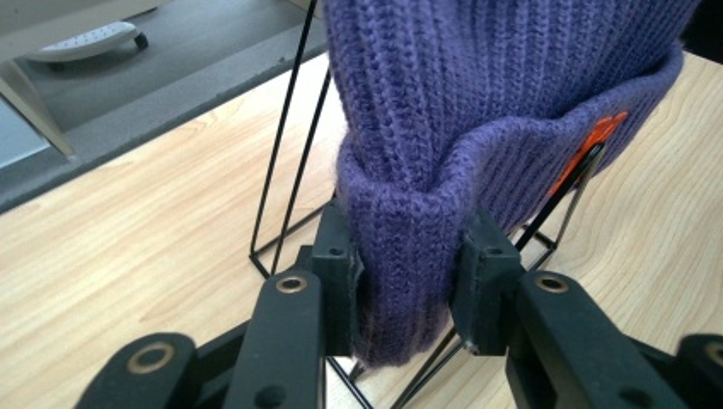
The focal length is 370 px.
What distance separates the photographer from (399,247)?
0.08 m

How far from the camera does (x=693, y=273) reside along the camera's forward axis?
11.02 inches

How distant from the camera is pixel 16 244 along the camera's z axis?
31.4cm

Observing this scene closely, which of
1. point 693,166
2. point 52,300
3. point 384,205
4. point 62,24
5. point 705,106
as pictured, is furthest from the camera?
point 62,24

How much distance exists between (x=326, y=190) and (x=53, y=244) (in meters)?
0.24

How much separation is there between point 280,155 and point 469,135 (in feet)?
1.00

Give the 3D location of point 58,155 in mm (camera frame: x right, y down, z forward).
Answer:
(-944, -152, 1142)

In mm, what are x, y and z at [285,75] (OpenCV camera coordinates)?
(-92, -156, 446)

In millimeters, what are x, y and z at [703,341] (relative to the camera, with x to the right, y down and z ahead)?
(53, 21, 57)

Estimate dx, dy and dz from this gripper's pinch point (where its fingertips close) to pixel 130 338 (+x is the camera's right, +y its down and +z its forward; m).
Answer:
(-0.177, 0.089, 0.151)

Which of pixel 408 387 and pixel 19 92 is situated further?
pixel 19 92

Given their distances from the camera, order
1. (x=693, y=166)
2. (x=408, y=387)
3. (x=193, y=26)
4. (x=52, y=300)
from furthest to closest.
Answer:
(x=193, y=26), (x=693, y=166), (x=52, y=300), (x=408, y=387)

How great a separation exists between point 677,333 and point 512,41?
28.0cm

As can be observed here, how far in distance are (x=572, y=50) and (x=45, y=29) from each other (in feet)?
4.39

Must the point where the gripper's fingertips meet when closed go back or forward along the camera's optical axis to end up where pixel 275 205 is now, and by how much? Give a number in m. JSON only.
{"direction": "forward", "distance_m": 0.217}

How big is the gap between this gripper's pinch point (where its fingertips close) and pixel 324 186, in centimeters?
23.4

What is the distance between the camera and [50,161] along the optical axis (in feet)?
3.71

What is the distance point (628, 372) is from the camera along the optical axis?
1.93 inches

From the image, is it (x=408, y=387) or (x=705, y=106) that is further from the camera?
(x=705, y=106)

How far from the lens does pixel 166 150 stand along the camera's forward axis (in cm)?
37.5

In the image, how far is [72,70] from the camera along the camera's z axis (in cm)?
145.4

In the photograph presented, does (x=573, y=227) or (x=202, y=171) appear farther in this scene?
(x=202, y=171)

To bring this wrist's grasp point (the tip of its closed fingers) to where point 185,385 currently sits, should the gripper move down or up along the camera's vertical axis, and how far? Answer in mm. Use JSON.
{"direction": "down", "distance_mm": 20}

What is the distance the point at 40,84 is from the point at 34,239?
4.997 feet

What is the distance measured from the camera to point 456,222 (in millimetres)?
78

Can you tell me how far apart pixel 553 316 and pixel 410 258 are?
0.03 metres

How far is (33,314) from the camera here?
27.7 centimetres
